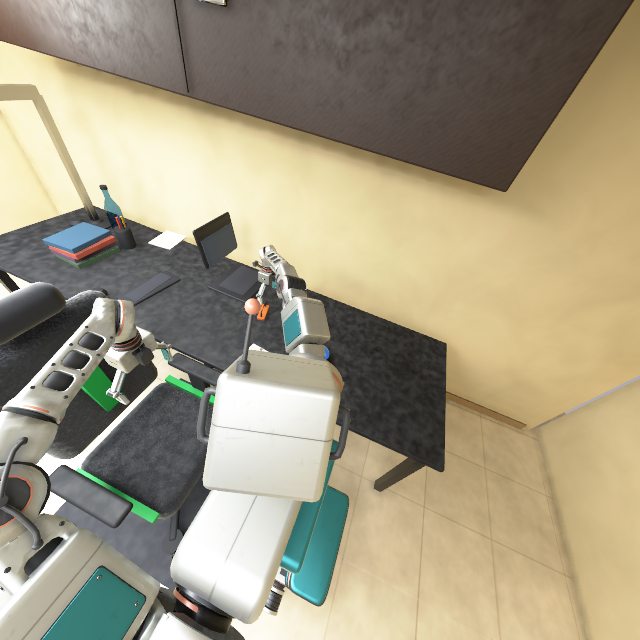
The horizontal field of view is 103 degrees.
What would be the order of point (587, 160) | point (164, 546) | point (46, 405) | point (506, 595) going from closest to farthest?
point (46, 405) → point (587, 160) → point (164, 546) → point (506, 595)

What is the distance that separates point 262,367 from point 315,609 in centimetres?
169.6

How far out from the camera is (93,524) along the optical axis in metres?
1.375

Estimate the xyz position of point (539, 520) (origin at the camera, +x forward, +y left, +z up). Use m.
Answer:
(1.777, -1.535, -1.402)

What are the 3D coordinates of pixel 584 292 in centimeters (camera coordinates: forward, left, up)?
(140.3, -146.1, 15.2)

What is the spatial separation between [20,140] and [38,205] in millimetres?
553

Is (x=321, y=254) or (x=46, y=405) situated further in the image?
(x=321, y=254)

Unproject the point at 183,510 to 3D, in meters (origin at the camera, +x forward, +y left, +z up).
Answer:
(1.477, 0.794, -1.108)

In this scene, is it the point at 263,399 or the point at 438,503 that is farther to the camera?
the point at 438,503

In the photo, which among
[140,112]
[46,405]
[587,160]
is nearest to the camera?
[46,405]

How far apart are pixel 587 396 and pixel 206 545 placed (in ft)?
8.271

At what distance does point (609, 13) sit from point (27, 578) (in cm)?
159.7

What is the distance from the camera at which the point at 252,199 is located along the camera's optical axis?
5.811 feet

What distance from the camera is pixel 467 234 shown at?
1428 millimetres

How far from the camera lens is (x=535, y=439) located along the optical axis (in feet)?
7.239

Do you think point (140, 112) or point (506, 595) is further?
point (140, 112)

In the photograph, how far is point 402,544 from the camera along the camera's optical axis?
5.102ft

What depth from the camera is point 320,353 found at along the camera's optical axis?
2.621 feet

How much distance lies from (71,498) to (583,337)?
104.24 inches

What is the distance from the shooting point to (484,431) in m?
2.174

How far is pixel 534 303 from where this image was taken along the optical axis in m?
1.536

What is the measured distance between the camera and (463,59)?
782 millimetres

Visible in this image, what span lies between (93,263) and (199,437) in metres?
1.967
